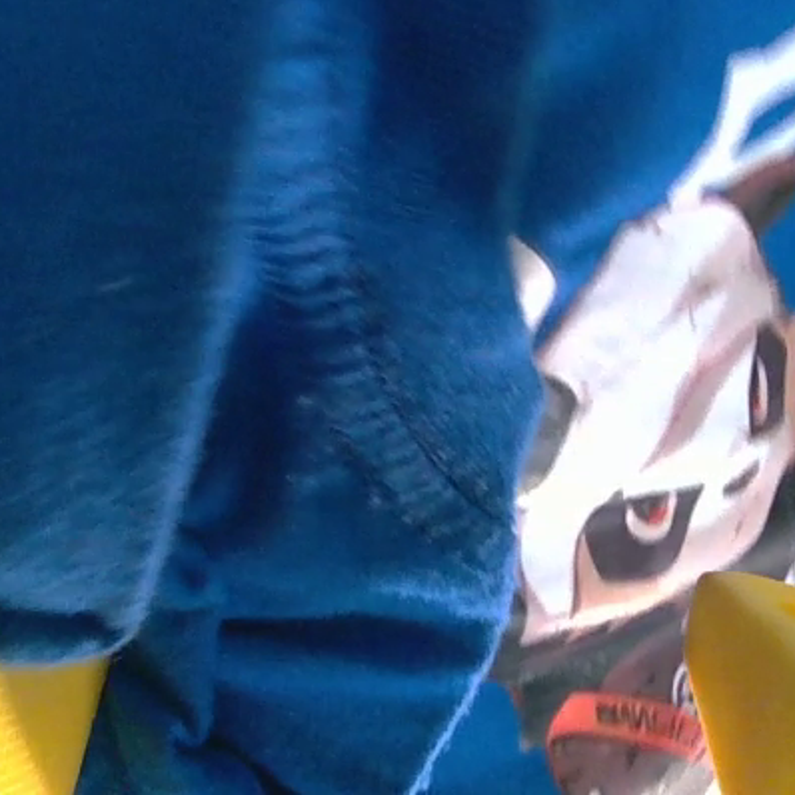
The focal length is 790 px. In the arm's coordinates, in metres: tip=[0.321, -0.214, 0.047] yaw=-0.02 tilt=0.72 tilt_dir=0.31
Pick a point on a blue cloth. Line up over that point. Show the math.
Blue cloth: pixel (164, 136)
Spot straight below the gripper: (395, 609)
Offset right in the image ≈ -0.025 m
Offset up in the image ≈ 0.056 m
Image right, in the arm's axes = (cos(yaw), sin(yaw)) = (cos(-0.02), sin(-0.02)) = (1.000, -0.020)
Image up, in the arm's axes = (-sin(yaw), cos(yaw)) = (0.020, 1.000)
Move = offset right × image right + offset up × image up = -0.025 × (1.000, -0.020) + 0.056 × (0.020, 1.000) = (-0.024, 0.057) m
Target = tip + move = (0.321, -0.214) + (-0.024, 0.057) = (0.297, -0.157) m
Length of the move = √((-0.024)² + 0.057²) = 0.062 m
Already lined up (within 0.02 m)? 0.062 ≥ 0.02, so no
